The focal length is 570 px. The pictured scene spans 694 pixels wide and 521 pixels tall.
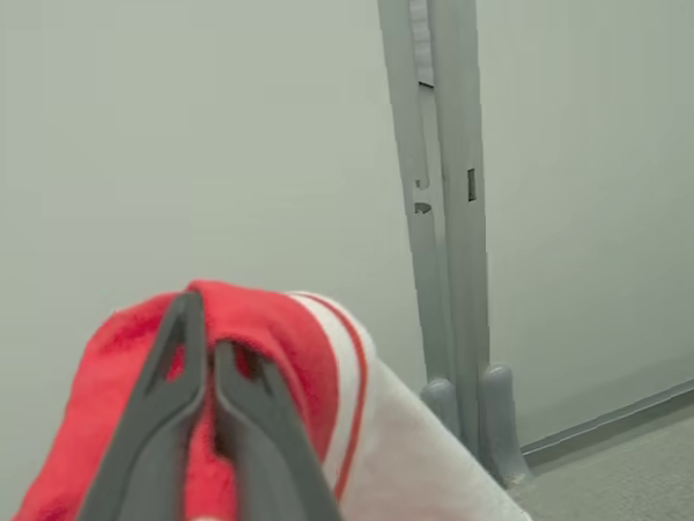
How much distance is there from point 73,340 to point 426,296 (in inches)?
14.83

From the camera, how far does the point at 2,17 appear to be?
393 mm

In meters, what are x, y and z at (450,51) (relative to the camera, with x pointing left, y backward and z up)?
(-0.088, -0.551, 0.186)

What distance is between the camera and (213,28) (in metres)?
0.462

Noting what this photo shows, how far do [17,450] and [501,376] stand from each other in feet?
1.842

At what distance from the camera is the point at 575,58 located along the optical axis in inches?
23.51

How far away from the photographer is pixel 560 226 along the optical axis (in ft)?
2.205

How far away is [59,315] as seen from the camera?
0.501 m

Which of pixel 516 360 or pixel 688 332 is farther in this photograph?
pixel 688 332

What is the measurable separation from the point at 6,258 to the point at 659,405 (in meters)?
0.813

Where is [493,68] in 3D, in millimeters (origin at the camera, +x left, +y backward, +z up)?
(-127, -569, 173)

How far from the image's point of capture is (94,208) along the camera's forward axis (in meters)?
0.476

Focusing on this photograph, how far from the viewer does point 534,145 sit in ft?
2.030

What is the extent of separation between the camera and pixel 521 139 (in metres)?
0.611

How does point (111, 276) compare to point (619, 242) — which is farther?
point (619, 242)

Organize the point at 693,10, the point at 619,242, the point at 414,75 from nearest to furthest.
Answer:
the point at 414,75 < the point at 693,10 < the point at 619,242

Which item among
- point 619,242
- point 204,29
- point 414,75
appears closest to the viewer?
point 204,29

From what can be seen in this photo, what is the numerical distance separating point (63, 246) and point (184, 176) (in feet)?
0.428

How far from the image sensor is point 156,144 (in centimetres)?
47.7

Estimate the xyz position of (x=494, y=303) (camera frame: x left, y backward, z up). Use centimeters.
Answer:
(-15.5, -68.5, -4.8)

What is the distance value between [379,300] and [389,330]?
0.134 ft

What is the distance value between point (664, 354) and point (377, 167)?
0.483 m
